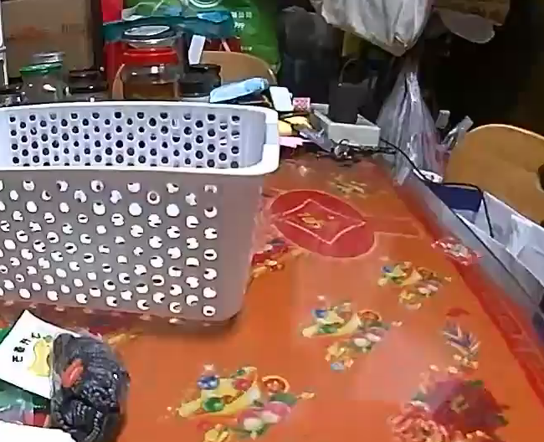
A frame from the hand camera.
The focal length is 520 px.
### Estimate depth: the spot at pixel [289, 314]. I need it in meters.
Roughly 0.396 m.

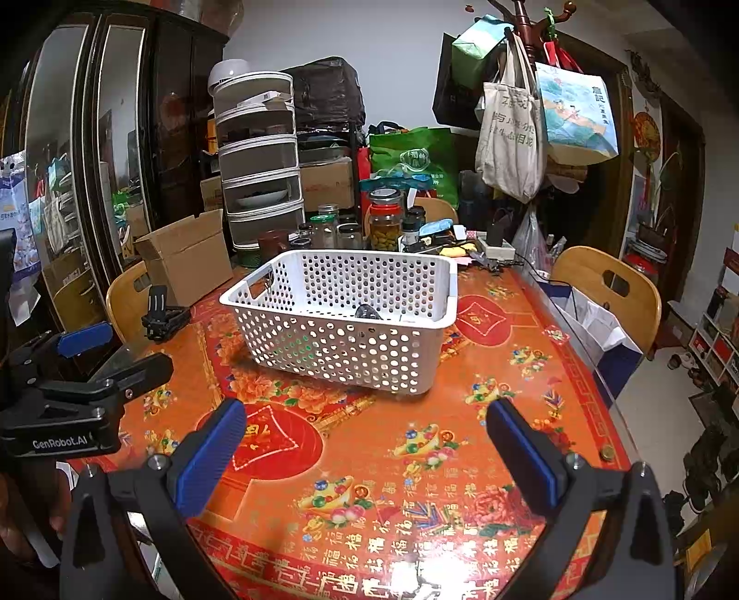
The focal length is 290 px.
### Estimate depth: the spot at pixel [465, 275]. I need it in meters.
Roughly 0.665 m.

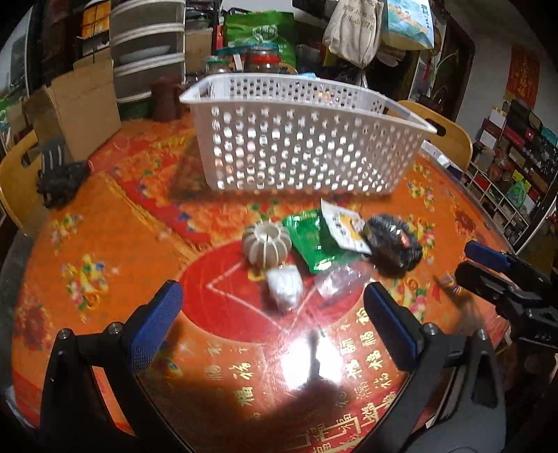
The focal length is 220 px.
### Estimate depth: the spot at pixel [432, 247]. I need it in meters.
Roughly 0.230 m.

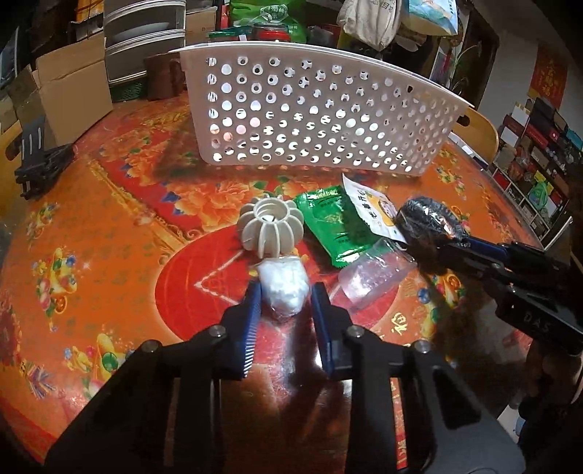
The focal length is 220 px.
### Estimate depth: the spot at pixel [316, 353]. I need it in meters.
Roughly 0.118 m.

